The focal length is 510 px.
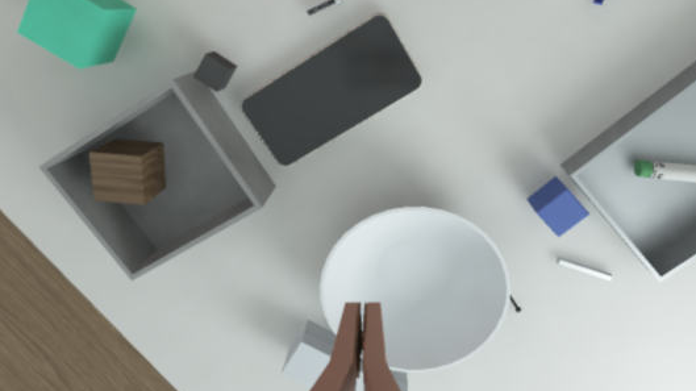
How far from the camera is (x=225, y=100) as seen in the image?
0.445 meters

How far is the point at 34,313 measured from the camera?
4.699 feet

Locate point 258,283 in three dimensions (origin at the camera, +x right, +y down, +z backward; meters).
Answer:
(-0.087, 0.086, -0.508)

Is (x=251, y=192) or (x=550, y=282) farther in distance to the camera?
(x=550, y=282)

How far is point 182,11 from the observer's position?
0.421 metres

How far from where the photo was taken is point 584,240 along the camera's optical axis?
463mm

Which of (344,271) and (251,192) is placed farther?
(344,271)

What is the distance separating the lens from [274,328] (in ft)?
1.723

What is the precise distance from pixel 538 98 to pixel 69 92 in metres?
0.404

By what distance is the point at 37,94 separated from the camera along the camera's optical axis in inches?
18.02

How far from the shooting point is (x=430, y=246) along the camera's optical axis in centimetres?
47.4

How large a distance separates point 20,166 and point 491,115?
429 mm

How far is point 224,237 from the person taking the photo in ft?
1.617

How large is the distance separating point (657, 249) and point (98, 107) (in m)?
0.516

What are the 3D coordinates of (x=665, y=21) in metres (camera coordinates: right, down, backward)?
(0.251, -0.137, -0.391)

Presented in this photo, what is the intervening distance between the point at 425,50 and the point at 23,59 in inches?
13.54
